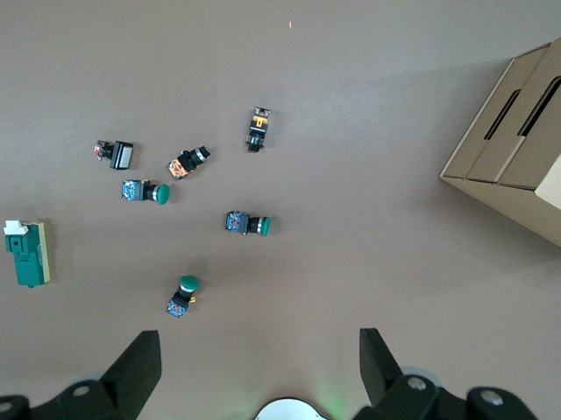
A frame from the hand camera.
| farthest of the surface at 229,318 and the surface at 237,24 | The surface at 229,318 |
| camera range to the surface at 379,143 | 24.6 inches |
| lens-to-surface at 448,207 distance | 25.3 inches |
